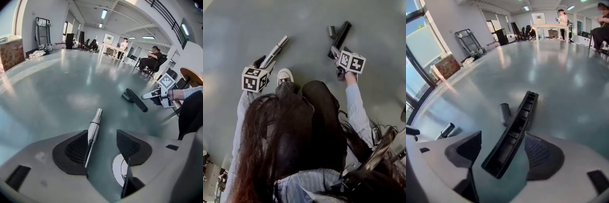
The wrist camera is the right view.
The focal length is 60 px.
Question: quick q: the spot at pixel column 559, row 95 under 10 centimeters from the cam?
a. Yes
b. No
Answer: b

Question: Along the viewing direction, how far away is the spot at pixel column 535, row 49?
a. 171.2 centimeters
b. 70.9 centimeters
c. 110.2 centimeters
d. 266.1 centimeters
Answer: b

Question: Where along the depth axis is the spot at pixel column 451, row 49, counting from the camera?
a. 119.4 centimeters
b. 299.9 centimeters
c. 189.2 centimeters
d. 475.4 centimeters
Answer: a

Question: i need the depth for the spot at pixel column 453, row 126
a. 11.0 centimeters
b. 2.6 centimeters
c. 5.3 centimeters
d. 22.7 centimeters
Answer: d

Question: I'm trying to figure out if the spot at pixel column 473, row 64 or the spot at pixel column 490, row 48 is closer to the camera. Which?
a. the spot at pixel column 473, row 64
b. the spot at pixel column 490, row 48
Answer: a

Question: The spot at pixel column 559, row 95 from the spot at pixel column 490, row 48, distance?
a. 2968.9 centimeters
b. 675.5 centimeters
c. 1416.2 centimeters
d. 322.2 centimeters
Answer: d

